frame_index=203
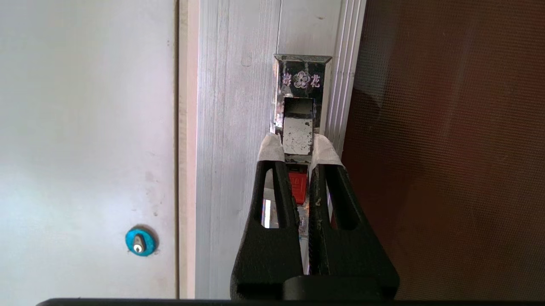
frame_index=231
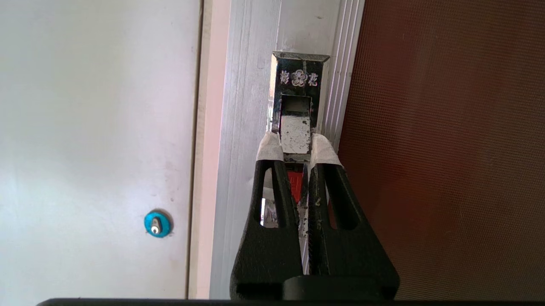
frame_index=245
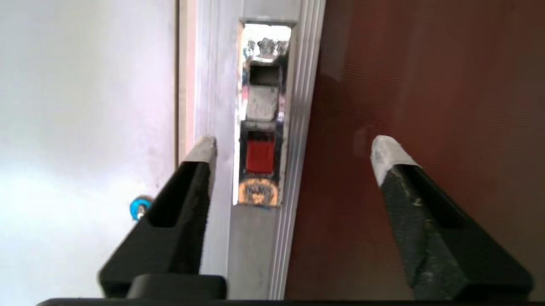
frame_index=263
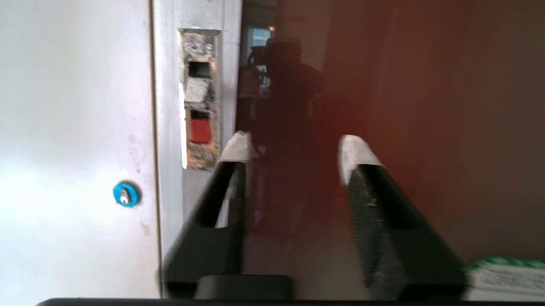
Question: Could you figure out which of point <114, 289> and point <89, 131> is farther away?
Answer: point <114, 289>

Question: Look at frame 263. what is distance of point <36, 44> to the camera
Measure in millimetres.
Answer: 420 mm

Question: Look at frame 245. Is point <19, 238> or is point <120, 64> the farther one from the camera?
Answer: point <19, 238>

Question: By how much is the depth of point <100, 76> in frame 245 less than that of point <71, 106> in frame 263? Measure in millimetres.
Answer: 60 mm

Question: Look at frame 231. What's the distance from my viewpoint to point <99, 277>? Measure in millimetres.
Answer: 485 mm

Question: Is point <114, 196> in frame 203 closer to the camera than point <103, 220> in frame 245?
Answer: yes

